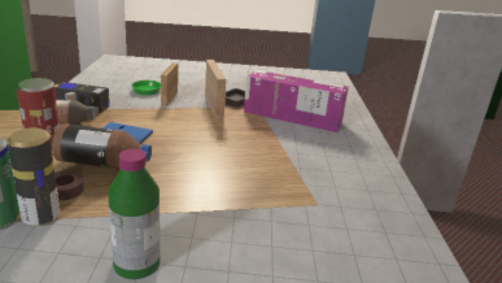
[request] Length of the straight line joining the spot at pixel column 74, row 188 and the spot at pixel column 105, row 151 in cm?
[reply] approximately 8.5 cm
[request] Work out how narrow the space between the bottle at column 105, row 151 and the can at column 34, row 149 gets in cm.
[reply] approximately 10.4 cm
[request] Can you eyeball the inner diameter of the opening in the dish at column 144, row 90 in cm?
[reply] approximately 7.6 cm
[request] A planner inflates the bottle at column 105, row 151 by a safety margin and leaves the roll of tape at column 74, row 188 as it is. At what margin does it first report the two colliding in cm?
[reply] approximately 3.1 cm
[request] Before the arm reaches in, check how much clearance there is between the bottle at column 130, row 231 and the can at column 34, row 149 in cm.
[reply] approximately 12.1 cm
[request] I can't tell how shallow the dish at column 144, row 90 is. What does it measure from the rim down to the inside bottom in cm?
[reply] approximately 1.3 cm
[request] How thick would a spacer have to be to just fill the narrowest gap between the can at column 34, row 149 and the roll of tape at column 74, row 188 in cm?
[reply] approximately 1.5 cm
